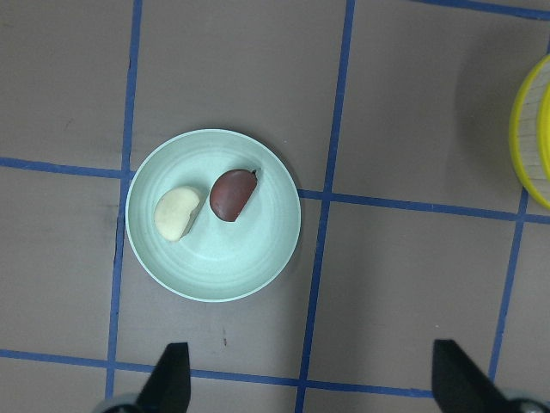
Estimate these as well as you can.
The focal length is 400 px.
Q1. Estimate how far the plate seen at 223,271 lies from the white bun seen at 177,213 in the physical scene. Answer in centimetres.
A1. Approximately 9.5 cm

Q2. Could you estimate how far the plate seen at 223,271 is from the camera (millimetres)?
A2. Approximately 482 mm

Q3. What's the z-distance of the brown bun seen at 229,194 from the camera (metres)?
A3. Approximately 0.436 m

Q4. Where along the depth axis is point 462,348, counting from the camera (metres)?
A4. Approximately 0.506 m

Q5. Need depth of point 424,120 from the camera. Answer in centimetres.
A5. Approximately 47.4 cm

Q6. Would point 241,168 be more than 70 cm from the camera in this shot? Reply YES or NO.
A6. NO

